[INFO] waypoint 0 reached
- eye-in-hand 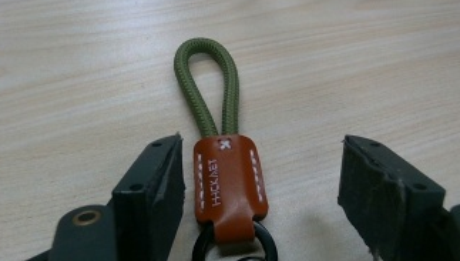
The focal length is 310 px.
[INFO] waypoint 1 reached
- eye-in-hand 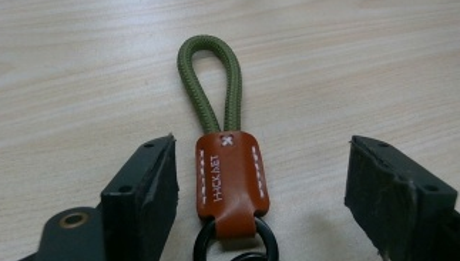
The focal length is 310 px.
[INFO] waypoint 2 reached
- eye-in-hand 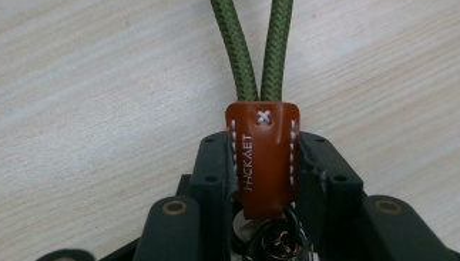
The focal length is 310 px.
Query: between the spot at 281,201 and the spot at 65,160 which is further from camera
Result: The spot at 65,160
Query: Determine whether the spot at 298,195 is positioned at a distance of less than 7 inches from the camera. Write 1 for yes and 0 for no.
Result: 1
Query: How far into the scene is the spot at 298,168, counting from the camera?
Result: ~3.5 inches
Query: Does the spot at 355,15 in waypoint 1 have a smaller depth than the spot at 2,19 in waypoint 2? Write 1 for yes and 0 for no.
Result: 0
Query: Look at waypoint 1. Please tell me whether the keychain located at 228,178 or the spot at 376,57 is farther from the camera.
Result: The spot at 376,57
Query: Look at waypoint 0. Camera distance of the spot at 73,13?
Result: ~7.2 inches
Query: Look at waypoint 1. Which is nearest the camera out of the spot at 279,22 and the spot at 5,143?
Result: The spot at 5,143
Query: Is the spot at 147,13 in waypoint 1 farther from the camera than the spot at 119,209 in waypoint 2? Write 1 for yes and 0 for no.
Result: 1
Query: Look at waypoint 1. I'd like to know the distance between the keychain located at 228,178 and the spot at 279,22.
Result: ~4.6 inches
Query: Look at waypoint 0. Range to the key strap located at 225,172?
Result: ~4.4 inches
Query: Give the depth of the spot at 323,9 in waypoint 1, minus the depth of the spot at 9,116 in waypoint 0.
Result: 2.4 inches
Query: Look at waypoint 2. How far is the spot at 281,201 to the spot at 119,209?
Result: ~2.5 inches
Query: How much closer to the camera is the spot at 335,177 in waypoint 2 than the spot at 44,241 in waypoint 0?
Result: 1.3 inches
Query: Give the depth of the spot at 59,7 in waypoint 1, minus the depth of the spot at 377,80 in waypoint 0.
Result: 1.0 inches
